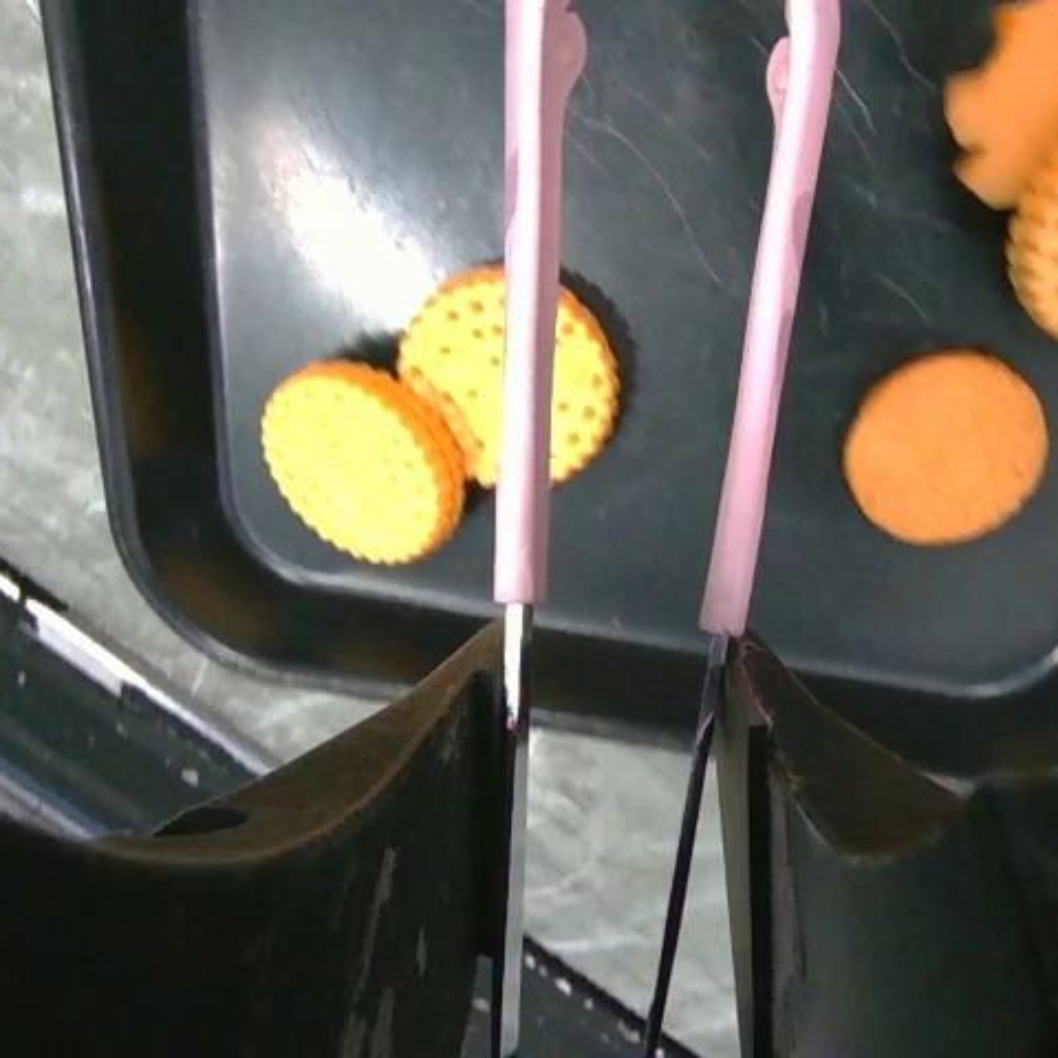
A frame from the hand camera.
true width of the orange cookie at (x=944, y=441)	4.3 centimetres
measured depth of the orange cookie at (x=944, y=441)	20.4 centimetres
